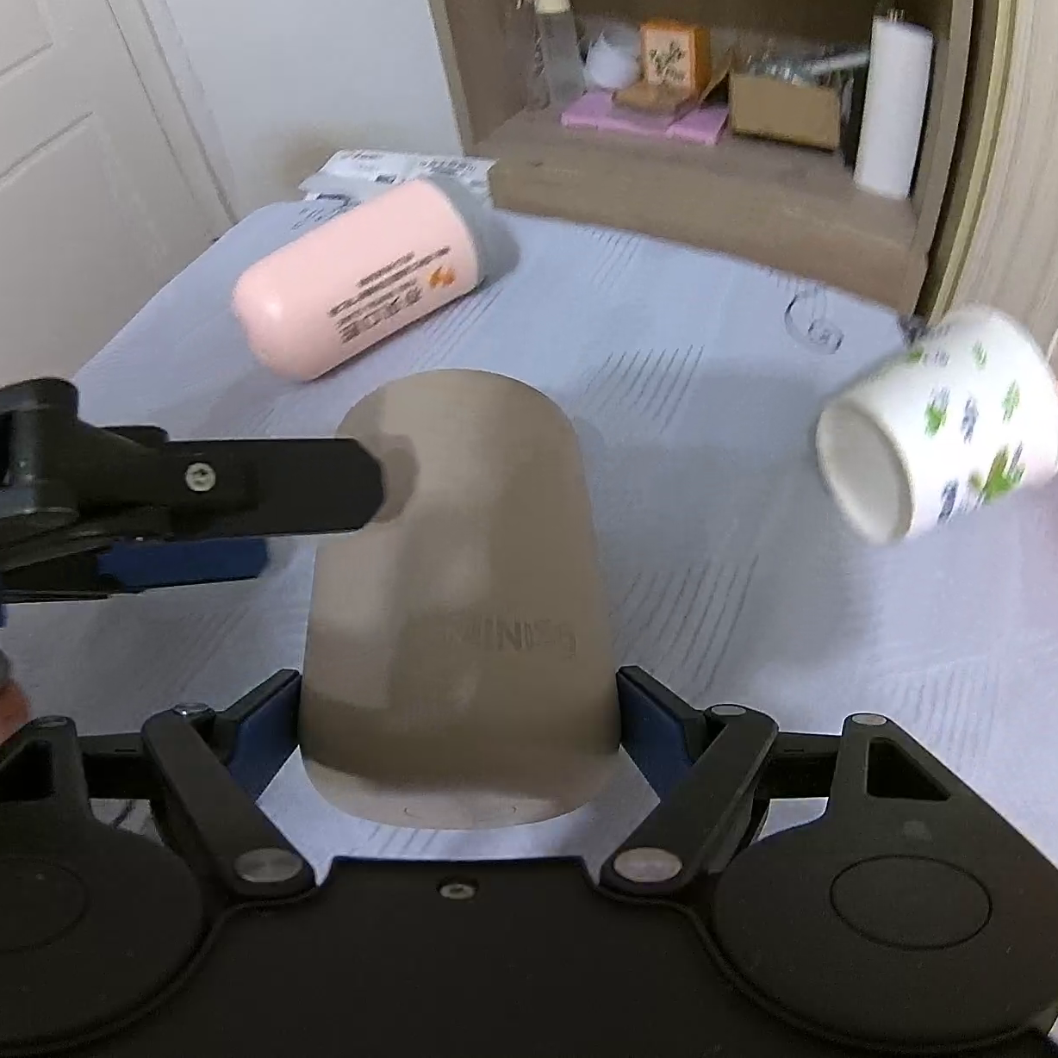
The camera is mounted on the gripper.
Seen from the camera, is the motion right or left when the hand shifts sideways from where the pink bottle seen at (370, 279) is to where the white floral mug is?

right

If a portrait-mode effect kept the foreground crisp and blurred the background, which of the pink bottle seen at (370, 279) or the taupe cup would end up blurrier?

the pink bottle

To move the white floral mug toward the middle of the image, do I slide it right or left?

left

Which side edge of the image, left or right, would the pink bottle seen at (370, 279) reach first if pushed sideways along the shortest route out?

left

